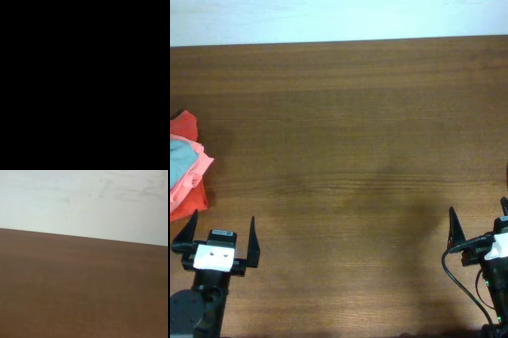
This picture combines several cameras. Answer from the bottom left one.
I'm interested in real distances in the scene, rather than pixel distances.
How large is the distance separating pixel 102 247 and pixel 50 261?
0.15m

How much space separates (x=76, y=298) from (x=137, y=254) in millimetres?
237

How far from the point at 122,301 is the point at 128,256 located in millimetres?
177

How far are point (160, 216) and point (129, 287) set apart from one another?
0.811 feet

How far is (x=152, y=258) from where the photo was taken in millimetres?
555

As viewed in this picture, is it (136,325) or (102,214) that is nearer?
(136,325)

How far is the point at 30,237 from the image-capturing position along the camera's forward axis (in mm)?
596

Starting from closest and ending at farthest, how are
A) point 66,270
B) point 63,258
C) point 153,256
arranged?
point 66,270, point 63,258, point 153,256

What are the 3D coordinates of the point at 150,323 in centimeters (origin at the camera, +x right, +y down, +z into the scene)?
(10.3, 10.8, 35.8)

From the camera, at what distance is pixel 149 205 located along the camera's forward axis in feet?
1.91

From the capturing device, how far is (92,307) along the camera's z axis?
0.38 m

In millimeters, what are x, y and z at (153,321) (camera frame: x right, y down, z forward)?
(109, 107, 362)

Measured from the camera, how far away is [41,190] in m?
0.58

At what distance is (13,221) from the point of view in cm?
62.4

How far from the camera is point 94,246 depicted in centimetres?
58.6

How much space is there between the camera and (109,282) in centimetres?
44.7

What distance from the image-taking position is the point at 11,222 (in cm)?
62.7

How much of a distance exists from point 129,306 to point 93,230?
28.4cm

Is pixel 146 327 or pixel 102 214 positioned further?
pixel 102 214

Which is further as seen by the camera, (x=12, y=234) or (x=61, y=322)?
(x=12, y=234)

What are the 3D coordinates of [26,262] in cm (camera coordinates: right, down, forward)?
(-12.7, 2.0, 48.1)

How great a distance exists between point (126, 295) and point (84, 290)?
78 millimetres

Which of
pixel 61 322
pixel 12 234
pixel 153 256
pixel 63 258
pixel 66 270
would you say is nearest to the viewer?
pixel 61 322
